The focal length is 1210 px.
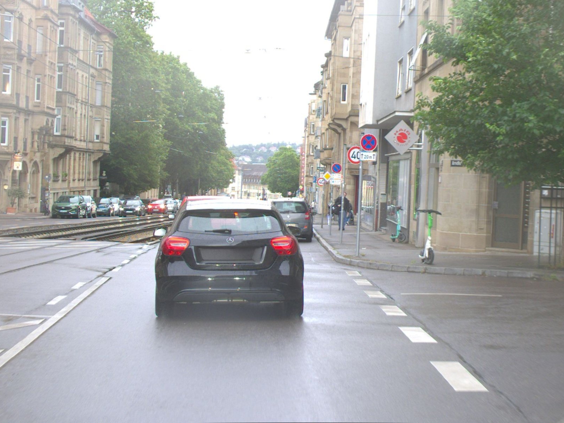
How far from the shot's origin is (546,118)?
71.3ft

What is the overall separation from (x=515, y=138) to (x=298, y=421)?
15.0m

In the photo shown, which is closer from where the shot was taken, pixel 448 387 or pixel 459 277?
pixel 448 387

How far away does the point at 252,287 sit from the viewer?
44.6 ft

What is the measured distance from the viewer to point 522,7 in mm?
22635

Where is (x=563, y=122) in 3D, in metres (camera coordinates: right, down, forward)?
(5.16, -1.61, 22.03)

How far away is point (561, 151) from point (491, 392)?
15.9 m

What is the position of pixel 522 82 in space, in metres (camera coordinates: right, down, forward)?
(4.47, -2.38, 22.39)

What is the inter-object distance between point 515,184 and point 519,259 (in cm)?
207

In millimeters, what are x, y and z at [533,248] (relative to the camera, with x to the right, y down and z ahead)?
(6379, 938, 30536)

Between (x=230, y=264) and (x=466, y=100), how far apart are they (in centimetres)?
1152

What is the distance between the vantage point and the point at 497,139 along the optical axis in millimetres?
24124

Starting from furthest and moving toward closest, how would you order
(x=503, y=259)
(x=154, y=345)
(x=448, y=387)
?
1. (x=503, y=259)
2. (x=154, y=345)
3. (x=448, y=387)

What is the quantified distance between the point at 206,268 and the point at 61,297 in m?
4.14

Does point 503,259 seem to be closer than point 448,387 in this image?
No

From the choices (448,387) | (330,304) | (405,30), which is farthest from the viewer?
(405,30)

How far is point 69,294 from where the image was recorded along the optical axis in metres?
17.5

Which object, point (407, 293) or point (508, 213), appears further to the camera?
point (508, 213)

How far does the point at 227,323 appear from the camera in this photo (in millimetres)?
13582

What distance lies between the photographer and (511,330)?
13.0 metres

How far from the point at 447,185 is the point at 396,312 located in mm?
19701

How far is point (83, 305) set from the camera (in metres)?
15.8

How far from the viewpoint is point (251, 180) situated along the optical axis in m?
13.7
